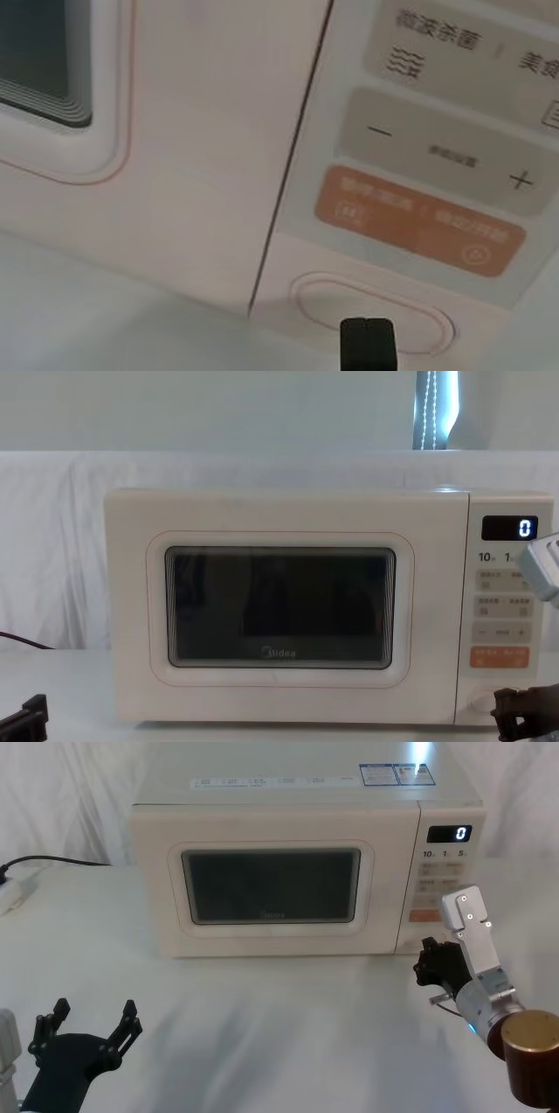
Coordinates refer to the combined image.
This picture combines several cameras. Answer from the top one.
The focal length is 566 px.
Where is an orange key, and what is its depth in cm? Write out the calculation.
Position in the image: (423, 223)
Edge pixels: (322, 189), (512, 255)
Size in pixels = √((512 − 322)² + (255 − 189)²) = 201 px
Physical size ≈ 5.8 cm
Depth = focal length × physical size ÷ size in pixels = 566 × 5.8 ÷ 201 = 16.3 cm
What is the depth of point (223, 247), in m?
0.189
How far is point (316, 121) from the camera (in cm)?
15.0
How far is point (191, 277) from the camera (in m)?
0.203
